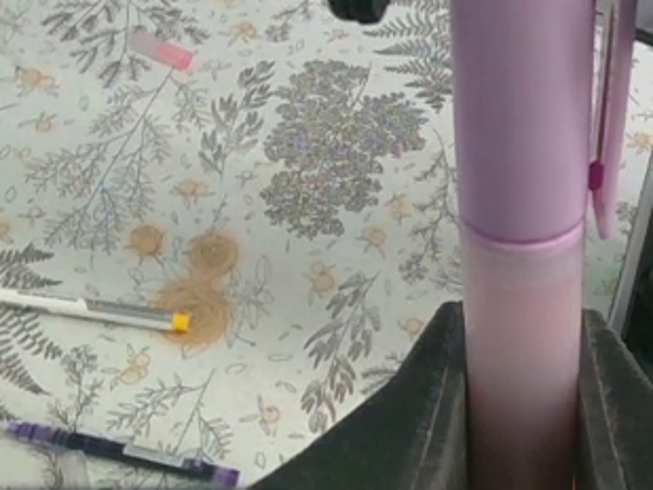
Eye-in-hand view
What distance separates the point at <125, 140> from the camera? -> About 615 mm.
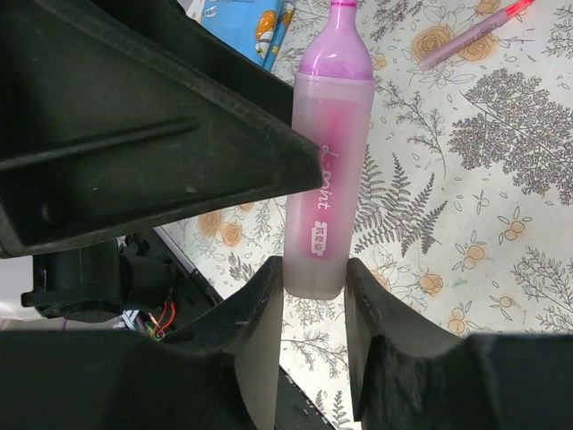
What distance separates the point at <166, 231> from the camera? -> About 506 mm.
